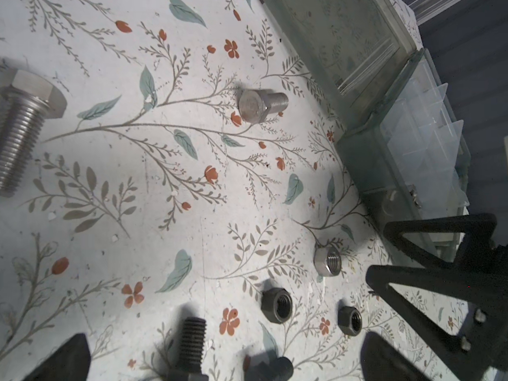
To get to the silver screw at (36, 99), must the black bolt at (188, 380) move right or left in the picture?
left

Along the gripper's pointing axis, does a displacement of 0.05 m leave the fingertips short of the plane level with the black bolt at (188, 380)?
No.

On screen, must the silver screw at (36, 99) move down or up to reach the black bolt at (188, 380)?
down

